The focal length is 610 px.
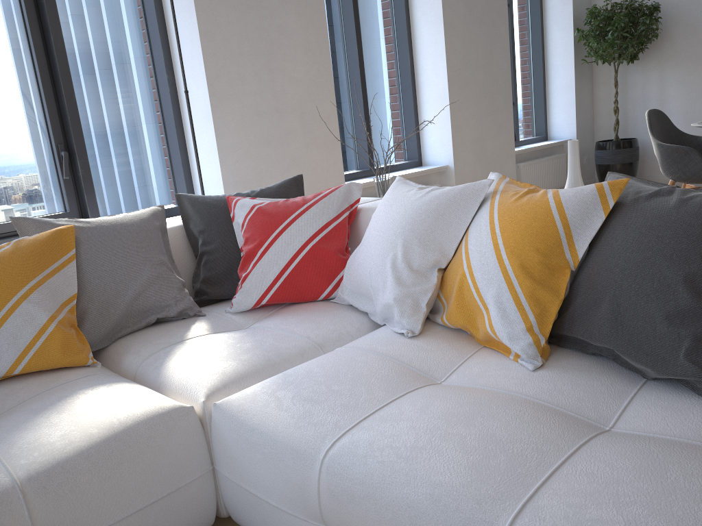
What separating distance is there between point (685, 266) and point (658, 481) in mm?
484

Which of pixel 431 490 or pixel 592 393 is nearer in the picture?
pixel 431 490

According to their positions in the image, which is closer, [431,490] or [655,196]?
[431,490]

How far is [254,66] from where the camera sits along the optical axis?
12.1ft

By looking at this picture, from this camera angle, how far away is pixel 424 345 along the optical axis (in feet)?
5.38

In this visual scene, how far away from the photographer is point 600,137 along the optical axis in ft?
22.9

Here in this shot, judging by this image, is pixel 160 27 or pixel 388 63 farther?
pixel 388 63

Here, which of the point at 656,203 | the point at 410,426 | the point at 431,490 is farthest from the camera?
the point at 656,203

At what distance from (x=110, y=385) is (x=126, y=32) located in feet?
8.85

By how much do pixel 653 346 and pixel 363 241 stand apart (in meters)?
0.95

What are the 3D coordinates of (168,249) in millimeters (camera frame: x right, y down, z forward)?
(-689, -50, 2291)

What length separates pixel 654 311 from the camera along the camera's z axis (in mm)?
1260

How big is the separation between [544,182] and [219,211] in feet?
15.8

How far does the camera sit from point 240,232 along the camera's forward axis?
2294 millimetres

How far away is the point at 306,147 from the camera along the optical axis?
4034 millimetres

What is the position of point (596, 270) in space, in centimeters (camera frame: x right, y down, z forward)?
(57, 2, 142)

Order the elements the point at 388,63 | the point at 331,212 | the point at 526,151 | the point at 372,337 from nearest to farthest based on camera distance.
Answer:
the point at 372,337 < the point at 331,212 < the point at 388,63 < the point at 526,151

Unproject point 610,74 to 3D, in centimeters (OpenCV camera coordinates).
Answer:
(288, -210, 675)

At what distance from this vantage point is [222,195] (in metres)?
2.45

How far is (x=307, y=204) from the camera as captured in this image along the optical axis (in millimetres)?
2224

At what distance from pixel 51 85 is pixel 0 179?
57cm

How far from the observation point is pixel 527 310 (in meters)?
1.46

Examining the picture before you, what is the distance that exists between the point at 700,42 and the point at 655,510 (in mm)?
6531
